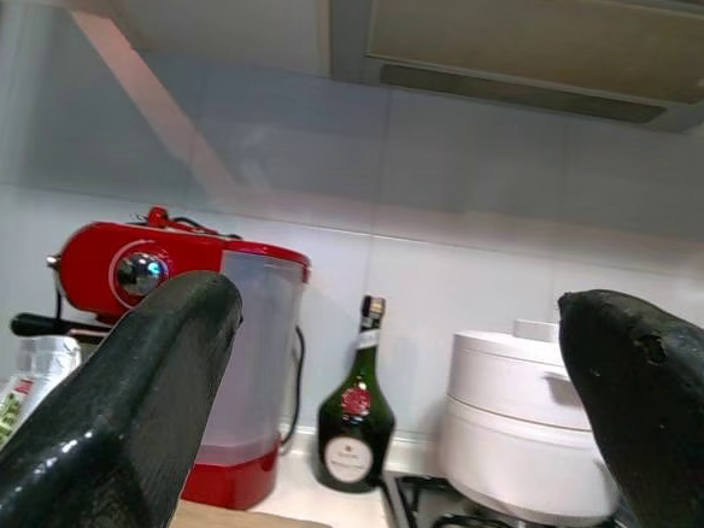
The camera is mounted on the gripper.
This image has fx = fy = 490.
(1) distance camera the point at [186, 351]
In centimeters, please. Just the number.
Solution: 7.2
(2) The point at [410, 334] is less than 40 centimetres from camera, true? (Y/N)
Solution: N
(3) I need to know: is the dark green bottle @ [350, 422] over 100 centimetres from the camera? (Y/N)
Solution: N
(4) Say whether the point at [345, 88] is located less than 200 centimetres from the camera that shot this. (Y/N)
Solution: Y
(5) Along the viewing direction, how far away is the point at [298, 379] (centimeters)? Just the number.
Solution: 67.0
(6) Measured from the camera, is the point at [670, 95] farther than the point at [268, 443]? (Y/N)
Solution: Y
